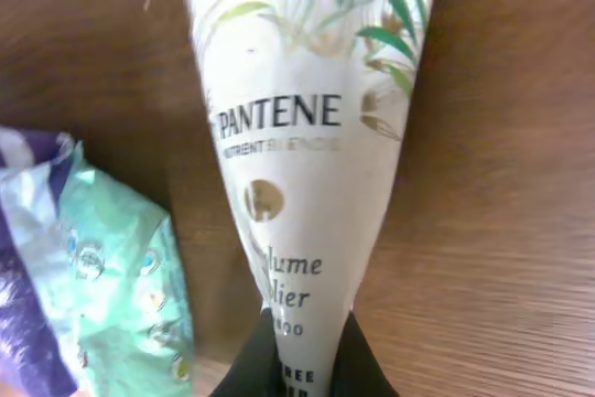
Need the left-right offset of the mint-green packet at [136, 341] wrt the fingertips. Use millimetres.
Left by 70 millimetres
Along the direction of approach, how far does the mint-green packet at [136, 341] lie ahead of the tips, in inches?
1.5 inches
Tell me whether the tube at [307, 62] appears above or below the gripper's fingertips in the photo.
Above
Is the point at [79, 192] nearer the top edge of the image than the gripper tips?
Yes
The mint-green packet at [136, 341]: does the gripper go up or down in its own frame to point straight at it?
Down
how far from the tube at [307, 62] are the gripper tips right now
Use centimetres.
6.7 centimetres
